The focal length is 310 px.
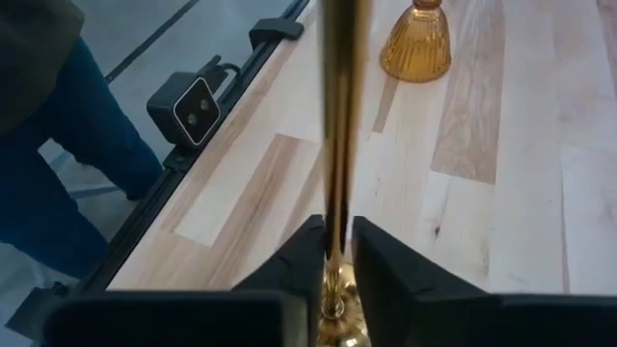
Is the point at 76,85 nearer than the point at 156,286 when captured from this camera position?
No

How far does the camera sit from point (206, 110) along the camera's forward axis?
10.26 inches

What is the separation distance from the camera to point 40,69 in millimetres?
504

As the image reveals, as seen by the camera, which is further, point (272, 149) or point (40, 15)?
point (40, 15)

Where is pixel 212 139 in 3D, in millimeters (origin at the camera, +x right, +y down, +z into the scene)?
(-84, -32, 273)

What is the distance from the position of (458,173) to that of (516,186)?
4.0 centimetres

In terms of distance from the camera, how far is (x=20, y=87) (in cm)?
48.4

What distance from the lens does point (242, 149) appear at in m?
0.27

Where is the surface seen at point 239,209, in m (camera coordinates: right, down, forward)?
(-0.052, 0.026, 0.234)

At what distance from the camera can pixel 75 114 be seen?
614mm

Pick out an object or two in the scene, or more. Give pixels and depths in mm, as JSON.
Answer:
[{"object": "wooden table", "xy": [501, 193], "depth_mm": 223}, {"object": "bell-shaped gold holder", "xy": [416, 40], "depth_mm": 280}]

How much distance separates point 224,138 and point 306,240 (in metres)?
0.21

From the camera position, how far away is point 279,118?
11.12 inches

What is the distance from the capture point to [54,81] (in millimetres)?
535

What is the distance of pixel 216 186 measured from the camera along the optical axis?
9.71 inches

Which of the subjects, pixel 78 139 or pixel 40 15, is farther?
pixel 78 139

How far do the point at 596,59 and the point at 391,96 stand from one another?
0.20m

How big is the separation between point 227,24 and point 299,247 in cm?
202.8
